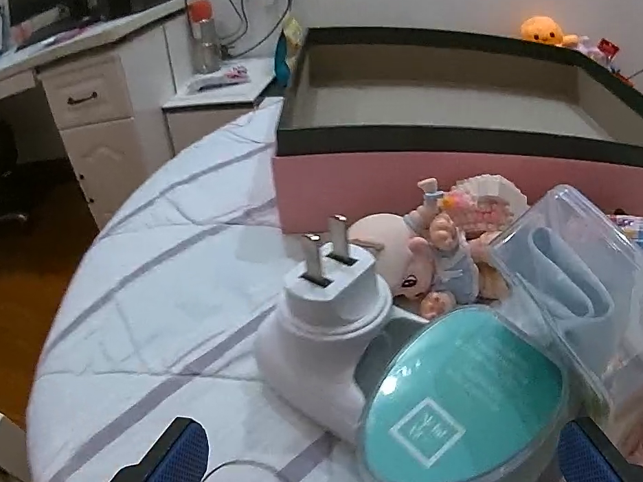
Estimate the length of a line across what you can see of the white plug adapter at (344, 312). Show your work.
Physical size ≈ 5.5 cm
Opposite edges: (290, 404), (374, 263)
Size in pixels = √((374 − 290)² + (404 − 263)²) = 164 px
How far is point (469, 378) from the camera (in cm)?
12.4
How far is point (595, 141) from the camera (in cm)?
19.2
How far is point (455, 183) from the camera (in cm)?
20.3
